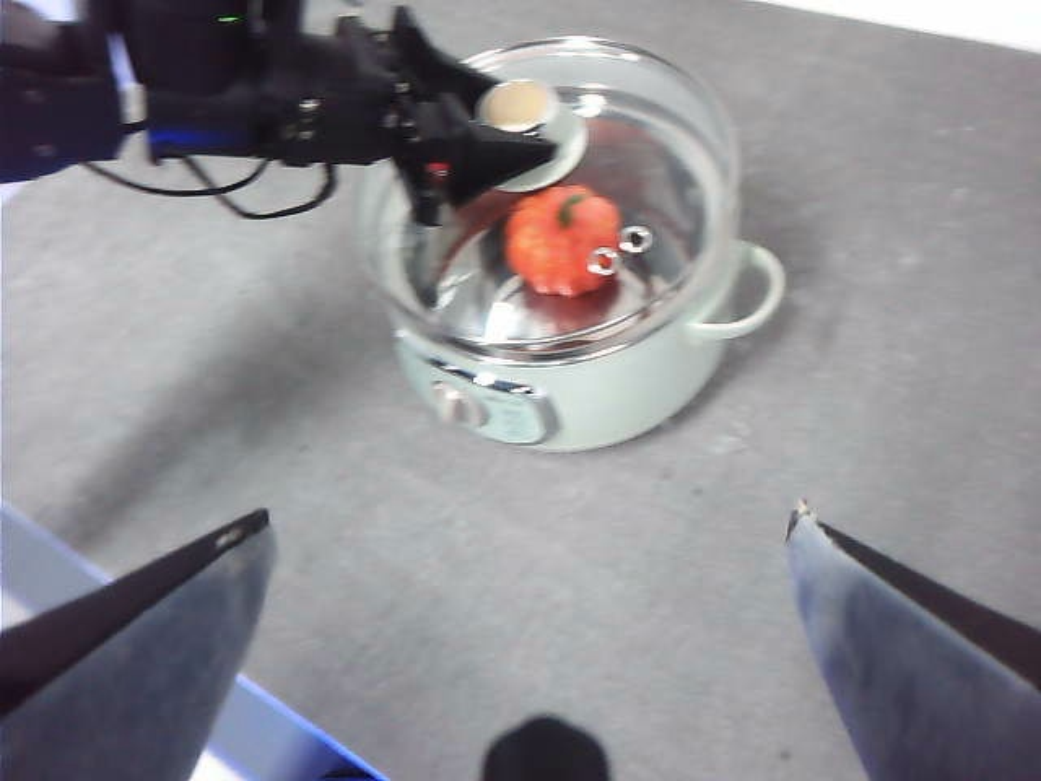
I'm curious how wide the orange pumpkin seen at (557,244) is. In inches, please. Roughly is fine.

roughly 3 inches

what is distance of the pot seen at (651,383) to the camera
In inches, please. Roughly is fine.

roughly 18 inches

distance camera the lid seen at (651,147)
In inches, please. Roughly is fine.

roughly 20 inches

